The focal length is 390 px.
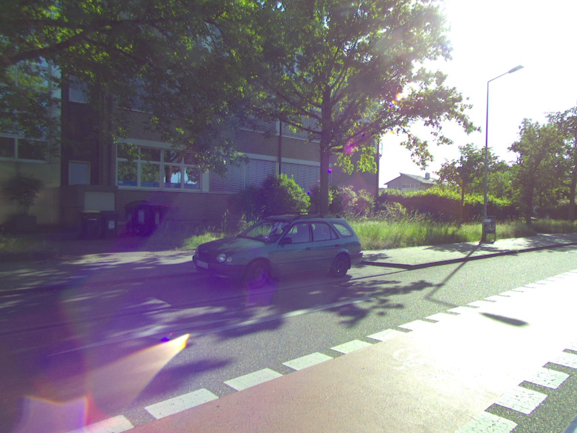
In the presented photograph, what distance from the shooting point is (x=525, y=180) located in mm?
32727

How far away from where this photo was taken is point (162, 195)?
20.2 metres

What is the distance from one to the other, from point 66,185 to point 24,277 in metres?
11.1

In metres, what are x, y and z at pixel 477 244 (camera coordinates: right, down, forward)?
(8.23, 1.18, 17.10)

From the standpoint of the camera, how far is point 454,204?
27.9 meters

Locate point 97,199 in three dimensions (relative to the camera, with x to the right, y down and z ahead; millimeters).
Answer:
(-7405, -641, 15033)

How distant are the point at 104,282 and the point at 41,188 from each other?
1157 cm

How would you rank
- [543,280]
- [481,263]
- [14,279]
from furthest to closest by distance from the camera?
[481,263], [543,280], [14,279]

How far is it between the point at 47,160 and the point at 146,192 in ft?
14.7

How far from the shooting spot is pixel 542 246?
59.4ft

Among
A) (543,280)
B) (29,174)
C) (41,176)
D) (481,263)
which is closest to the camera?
(543,280)

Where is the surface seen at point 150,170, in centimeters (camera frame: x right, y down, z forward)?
(-884, -284, 2494)

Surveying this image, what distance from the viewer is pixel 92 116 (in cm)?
1220

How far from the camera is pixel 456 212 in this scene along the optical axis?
93.1 ft

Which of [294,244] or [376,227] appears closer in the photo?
[294,244]

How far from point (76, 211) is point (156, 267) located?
7528 mm

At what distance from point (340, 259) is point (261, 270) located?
2347mm

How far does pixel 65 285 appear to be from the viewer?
7.11 metres

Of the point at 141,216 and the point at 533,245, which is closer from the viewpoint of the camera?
the point at 141,216

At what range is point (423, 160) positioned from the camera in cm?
1921

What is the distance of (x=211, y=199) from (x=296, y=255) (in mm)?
14626

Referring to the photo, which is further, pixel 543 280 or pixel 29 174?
pixel 29 174

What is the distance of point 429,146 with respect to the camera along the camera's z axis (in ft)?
62.4
